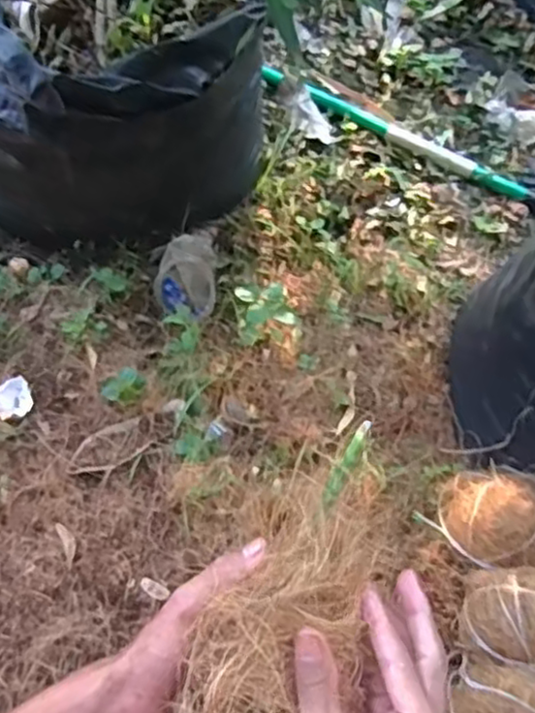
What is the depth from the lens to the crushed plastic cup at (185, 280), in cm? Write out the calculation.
Edge pixels: (202, 229), (202, 320)
Real size parallel to the image plane: about 10.0 cm
Size in the image = 320 - 229 = 91 px
Focal length: about 710 px
Depth = focal length * real size / size in the image = 710 * 10.0 / 91 = 78.0 cm
